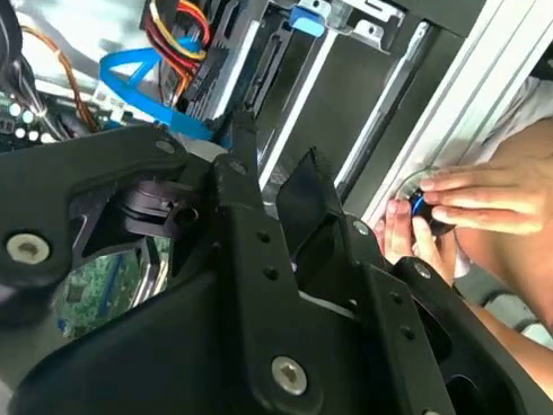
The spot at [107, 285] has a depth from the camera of 43.0 cm.
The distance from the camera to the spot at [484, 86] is 49.8 cm.
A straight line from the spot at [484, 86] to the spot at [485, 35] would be 5.9 cm long.
